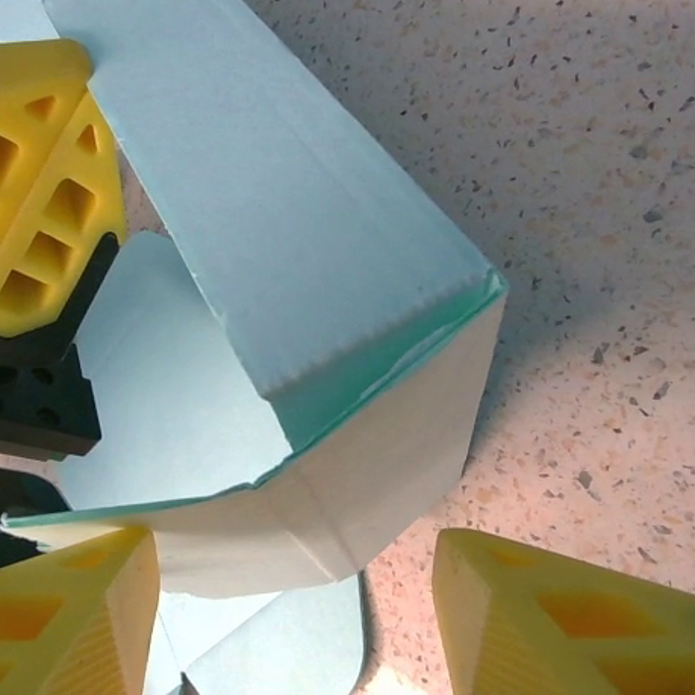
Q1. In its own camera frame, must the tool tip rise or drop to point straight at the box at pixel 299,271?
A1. Going by the hand-eye camera, the hand must shift toward the box at pixel 299,271 up.

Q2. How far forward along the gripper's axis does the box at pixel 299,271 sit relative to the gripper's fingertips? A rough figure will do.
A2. Looking down the gripper's axis, the fingertips are behind the box at pixel 299,271 by 19mm.

